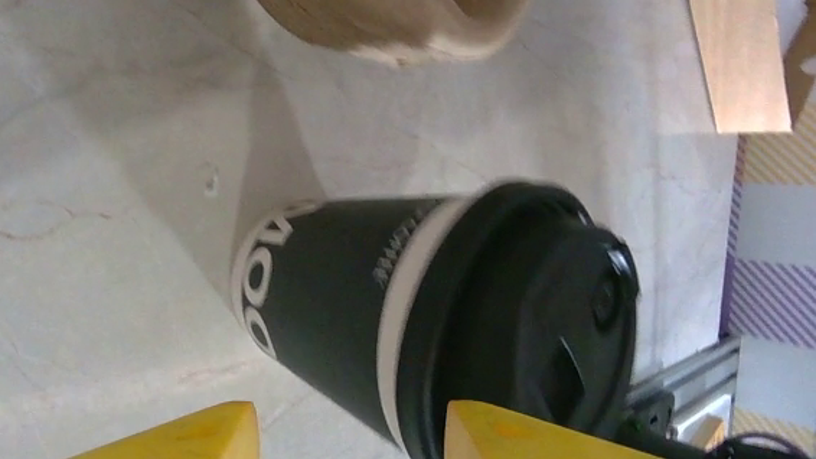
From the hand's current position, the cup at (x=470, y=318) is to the right.
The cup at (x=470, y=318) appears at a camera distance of 5.0 inches.
